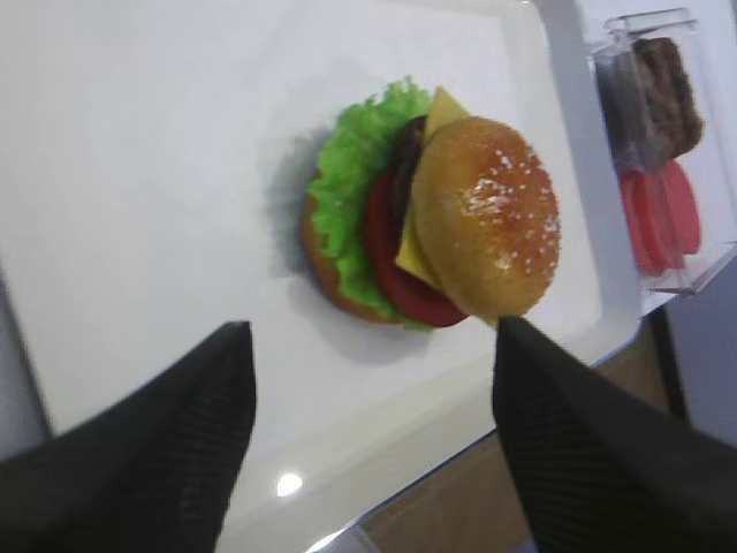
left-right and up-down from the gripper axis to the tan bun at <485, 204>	Right by 0.046 m and up by 0.005 m
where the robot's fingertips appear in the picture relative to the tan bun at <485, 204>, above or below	Below
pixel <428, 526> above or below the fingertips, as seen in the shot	Below
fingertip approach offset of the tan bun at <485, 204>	0.113 m
